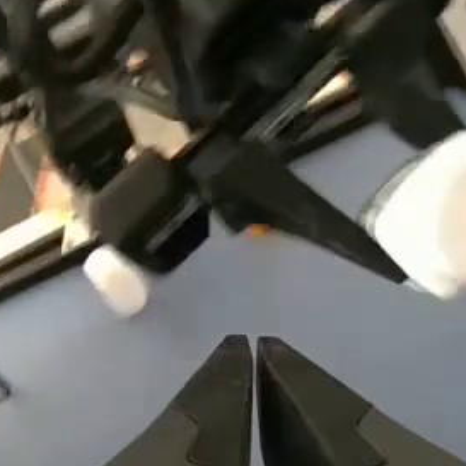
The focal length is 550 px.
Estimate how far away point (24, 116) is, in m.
1.128
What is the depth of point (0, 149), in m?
3.757
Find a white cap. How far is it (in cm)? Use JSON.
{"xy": [116, 275], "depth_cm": 48.6}
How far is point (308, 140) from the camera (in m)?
0.575
